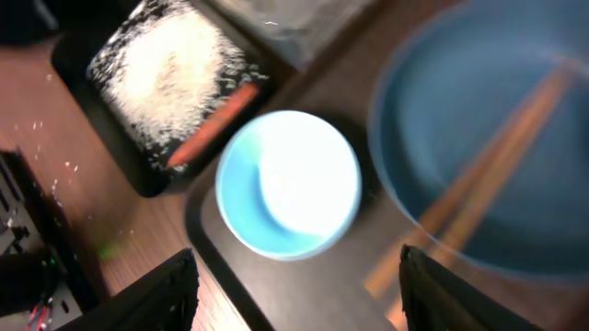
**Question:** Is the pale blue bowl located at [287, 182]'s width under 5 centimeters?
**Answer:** No.

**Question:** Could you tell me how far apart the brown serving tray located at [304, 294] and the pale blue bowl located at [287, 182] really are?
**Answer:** approx 10.3 centimeters

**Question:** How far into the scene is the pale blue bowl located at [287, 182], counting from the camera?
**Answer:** The pale blue bowl located at [287, 182] sits about 29.0 centimeters away.

